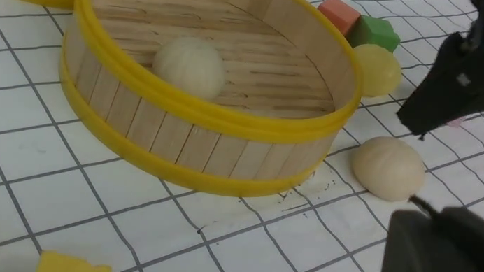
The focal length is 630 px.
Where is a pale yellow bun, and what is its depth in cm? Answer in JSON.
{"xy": [378, 70], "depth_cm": 57.1}
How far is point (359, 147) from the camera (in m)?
0.485
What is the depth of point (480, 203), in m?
0.511
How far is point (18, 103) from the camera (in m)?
0.414
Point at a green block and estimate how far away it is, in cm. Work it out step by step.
Position in the image: (374, 33)
Edges: (351, 30), (399, 36)
Size in the image = √((399 − 351)² + (36 − 30)²) = 48 px
Physical size ≈ 4.5 cm
Distance = focal length × physical size / size in the image = 630 × 4.5 / 48 = 59.1 cm
